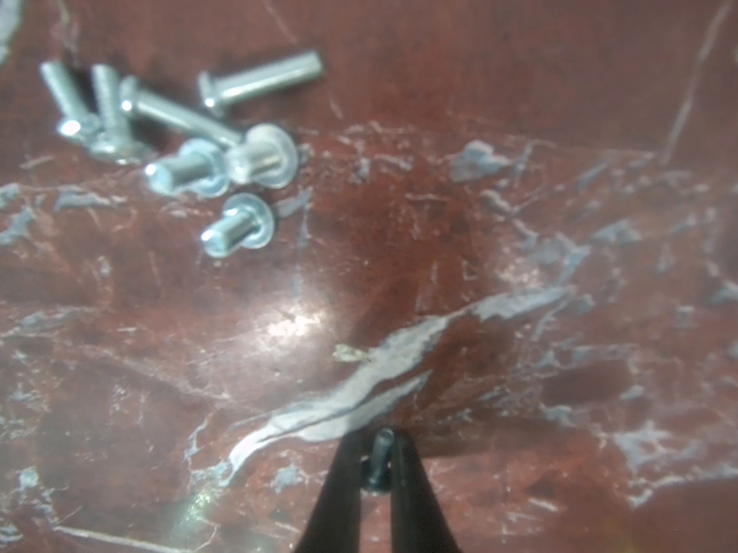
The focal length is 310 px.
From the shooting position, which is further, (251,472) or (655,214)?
(251,472)

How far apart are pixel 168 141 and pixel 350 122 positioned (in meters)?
0.04

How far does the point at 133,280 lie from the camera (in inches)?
3.31

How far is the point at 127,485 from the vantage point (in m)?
0.12

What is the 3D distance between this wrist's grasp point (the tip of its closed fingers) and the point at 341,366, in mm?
29

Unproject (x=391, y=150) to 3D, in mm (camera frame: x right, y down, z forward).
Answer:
(5, -24, 64)

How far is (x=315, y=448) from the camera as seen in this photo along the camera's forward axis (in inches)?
4.05

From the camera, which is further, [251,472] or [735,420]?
[251,472]

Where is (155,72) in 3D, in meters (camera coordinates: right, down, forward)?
(-0.043, -0.038, 0.063)

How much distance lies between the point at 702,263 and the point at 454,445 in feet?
0.24

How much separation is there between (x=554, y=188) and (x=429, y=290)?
0.03 m

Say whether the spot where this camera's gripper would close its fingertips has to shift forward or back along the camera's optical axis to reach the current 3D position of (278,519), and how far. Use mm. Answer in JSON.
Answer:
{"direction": "forward", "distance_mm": 26}

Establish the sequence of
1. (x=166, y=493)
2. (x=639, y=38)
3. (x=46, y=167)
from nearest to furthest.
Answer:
(x=639, y=38) → (x=46, y=167) → (x=166, y=493)

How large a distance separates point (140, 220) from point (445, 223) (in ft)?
0.24

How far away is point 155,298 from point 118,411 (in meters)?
0.05

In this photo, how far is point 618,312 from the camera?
7.2 cm

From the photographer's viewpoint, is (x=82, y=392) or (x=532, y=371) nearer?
(x=532, y=371)

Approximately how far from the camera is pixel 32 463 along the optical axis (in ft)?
0.41

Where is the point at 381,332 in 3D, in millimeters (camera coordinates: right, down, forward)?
(3, 14, 82)

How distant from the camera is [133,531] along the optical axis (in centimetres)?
13.7

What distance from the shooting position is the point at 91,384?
10.3 centimetres

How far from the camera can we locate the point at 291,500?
0.379 feet

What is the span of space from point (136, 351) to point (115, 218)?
39mm

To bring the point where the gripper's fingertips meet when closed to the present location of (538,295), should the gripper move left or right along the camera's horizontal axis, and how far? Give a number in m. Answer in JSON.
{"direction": "right", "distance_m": 0.037}

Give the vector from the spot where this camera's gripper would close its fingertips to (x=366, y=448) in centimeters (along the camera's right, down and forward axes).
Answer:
(-0.3, 0.1, 0.3)

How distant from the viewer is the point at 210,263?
0.08 metres

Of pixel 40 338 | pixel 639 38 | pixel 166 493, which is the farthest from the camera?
pixel 166 493
